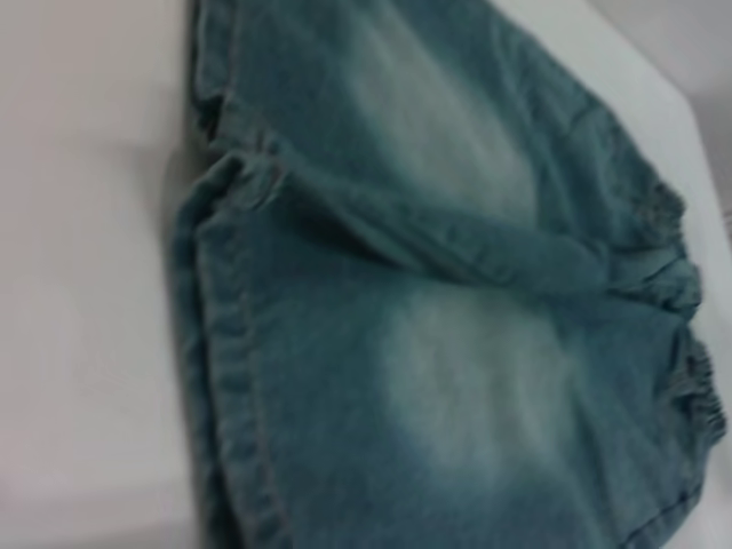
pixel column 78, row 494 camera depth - 18 cm
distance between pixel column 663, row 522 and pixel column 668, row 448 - 5 cm
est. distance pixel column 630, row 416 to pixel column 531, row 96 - 21 cm
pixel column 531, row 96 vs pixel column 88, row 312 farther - pixel column 531, row 96
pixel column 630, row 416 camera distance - 44 cm
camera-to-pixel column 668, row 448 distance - 47 cm
